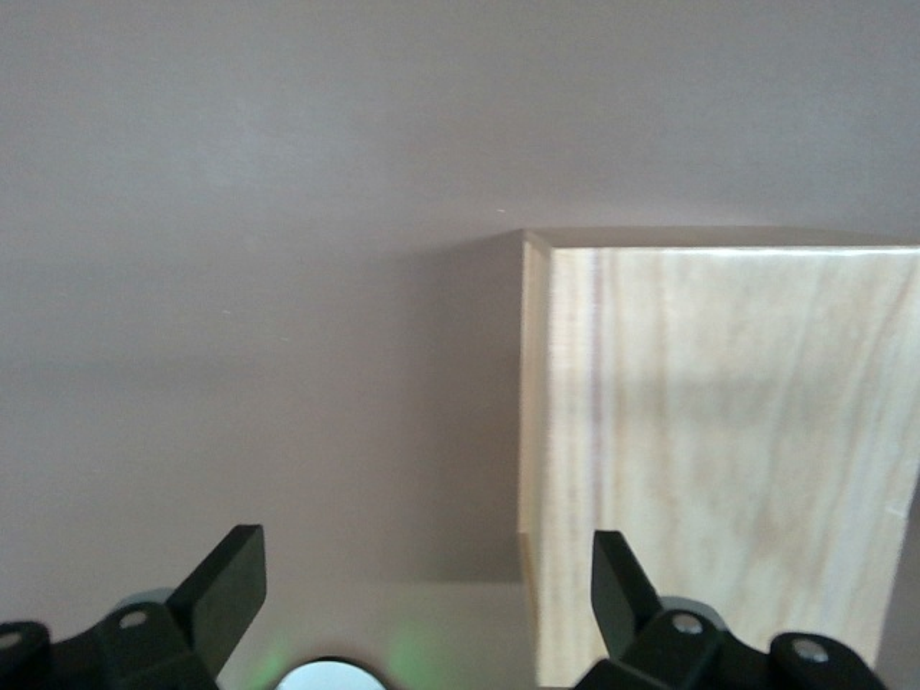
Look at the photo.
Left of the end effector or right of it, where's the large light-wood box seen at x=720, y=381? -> Right.
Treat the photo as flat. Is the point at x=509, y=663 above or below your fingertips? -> Below.
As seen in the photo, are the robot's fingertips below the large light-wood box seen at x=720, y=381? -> Yes.
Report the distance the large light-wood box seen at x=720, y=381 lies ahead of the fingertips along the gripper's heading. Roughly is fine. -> 21cm.
